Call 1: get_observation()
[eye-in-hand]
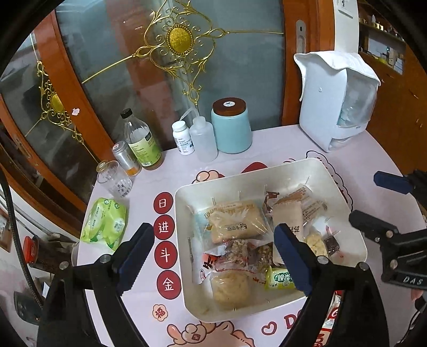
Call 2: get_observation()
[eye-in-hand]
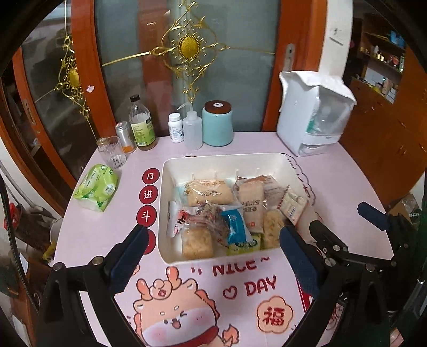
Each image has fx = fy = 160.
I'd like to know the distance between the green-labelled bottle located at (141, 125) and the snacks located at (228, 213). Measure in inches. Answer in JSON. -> {"estimate_in": 14.6}
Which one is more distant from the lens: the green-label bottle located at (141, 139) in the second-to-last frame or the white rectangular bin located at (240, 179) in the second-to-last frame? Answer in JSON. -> {"estimate": "green-label bottle"}
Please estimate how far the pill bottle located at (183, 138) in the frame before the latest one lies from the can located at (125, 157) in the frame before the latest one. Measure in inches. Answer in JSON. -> {"estimate_in": 6.9}
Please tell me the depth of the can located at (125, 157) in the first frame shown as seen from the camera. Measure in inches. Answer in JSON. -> {"estimate_in": 16.6}
